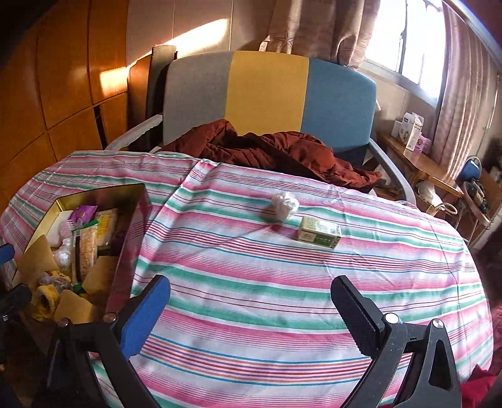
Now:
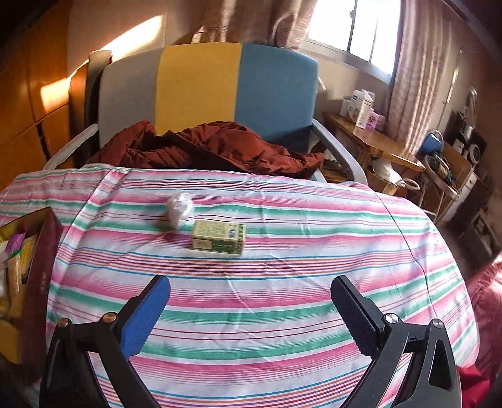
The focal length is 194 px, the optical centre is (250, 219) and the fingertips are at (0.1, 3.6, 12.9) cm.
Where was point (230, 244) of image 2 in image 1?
[330, 239]
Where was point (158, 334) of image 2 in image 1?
[273, 308]
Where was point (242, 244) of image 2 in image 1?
[338, 240]
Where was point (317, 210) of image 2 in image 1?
[383, 222]
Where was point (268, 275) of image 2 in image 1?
[354, 266]
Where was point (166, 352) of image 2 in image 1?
[279, 324]
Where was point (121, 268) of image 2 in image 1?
[231, 249]
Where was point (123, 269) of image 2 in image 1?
[233, 251]
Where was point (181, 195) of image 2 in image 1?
[286, 193]
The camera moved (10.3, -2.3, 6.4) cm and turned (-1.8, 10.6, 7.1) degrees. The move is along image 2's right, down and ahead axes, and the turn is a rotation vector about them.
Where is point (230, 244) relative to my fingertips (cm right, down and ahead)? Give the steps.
Match in image 1: (330, 239)
Lens distortion: too large to triangulate
Depth ≈ 25.5 cm
Right of the camera = (x − centre x) × depth / focal length = (230 − 250) × 25.5 / 194 = -2.6 cm
Down from the camera = (y − centre y) × depth / focal length = (244 − 219) × 25.5 / 194 = 3.3 cm
Offset = (right, down, depth) − fingertips = (-2.6, 3.3, 25.5) − (0.1, 3.6, 12.9) = (-2.7, -0.3, 12.6) cm
Between the fingers? no
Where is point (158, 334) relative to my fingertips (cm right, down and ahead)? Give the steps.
Match in image 1: (273, 308)
Lens distortion: too large to triangulate
Depth ≈ 17.3 cm
Right of the camera ≈ -10.3 cm
Down from the camera ≈ 13.0 cm
Offset = (right, down, depth) − fingertips = (-10.3, 13.0, 17.3) − (0.1, 3.6, 12.9) = (-10.4, 9.4, 4.4) cm
Between the fingers? no
